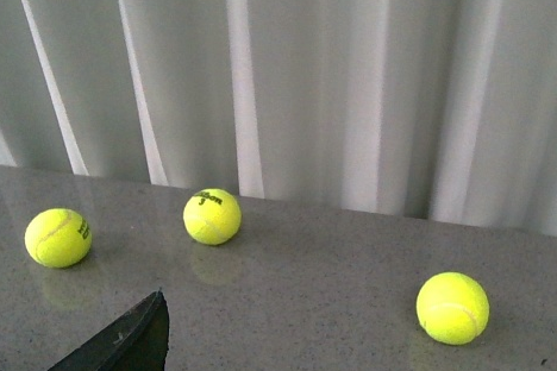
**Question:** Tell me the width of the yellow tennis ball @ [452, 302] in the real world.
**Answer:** That'd be about 6.5 centimeters.

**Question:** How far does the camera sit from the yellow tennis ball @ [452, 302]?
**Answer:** The yellow tennis ball @ [452, 302] sits about 43.0 centimeters away.

